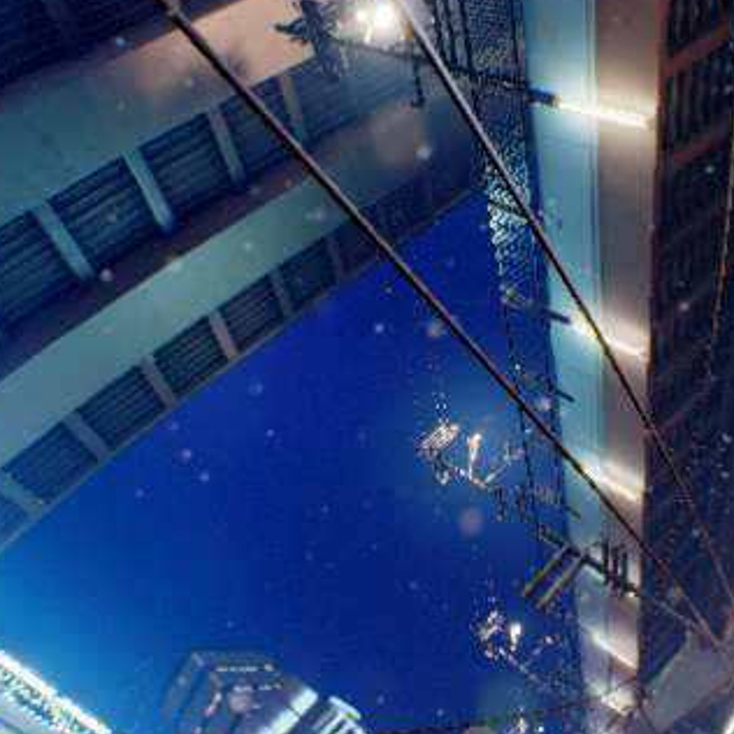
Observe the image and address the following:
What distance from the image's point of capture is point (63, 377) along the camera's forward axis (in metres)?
22.1

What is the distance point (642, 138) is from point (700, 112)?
5.57 ft

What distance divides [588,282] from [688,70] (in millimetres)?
4319

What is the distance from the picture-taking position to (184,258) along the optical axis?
23.1 m

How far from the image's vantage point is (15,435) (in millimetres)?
21792

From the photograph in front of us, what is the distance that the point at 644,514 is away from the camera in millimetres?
18769

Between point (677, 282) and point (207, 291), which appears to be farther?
point (207, 291)

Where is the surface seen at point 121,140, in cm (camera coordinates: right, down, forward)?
(-618, -580, 2058)

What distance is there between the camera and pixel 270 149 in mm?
25300

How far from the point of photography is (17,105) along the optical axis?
1899cm

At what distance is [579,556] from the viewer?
51.4 ft

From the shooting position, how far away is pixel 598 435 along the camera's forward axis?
704 inches

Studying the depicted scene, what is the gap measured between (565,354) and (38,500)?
17.5m

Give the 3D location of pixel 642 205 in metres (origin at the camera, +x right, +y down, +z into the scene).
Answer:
(4.86, -2.79, 12.66)

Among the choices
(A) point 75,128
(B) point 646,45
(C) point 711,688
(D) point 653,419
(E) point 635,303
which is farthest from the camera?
(C) point 711,688

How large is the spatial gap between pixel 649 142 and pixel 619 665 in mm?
20808

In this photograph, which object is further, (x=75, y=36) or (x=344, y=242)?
(x=344, y=242)

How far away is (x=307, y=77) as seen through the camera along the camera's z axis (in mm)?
25204

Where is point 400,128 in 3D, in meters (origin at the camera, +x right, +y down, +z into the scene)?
(1.37, -8.25, 26.58)

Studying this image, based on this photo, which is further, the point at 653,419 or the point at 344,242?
the point at 344,242

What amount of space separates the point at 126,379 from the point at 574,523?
15112mm

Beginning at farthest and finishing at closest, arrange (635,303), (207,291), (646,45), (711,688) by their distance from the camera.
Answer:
(711,688)
(207,291)
(635,303)
(646,45)

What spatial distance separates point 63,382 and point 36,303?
2382mm
